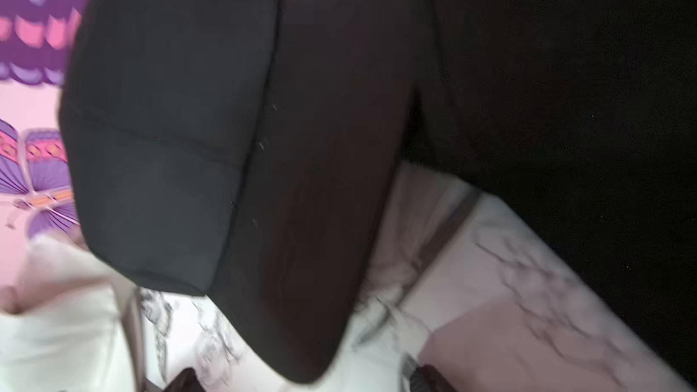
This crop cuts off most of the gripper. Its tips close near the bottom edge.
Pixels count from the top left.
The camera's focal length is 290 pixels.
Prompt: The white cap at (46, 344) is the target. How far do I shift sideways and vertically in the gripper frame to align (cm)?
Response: left 21.2 centimetres / down 10.1 centimetres

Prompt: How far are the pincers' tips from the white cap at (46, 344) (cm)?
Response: about 25.7 centimetres

